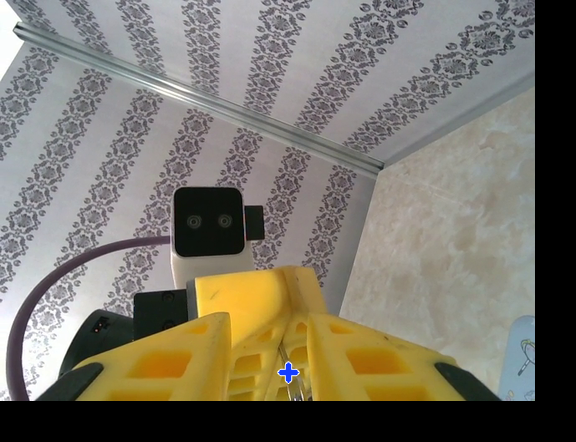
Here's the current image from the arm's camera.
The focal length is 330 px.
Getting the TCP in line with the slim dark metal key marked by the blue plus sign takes 0.7 centimetres to the right and 3.5 centimetres down.
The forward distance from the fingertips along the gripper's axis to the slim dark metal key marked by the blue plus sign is 1.2 centimetres.
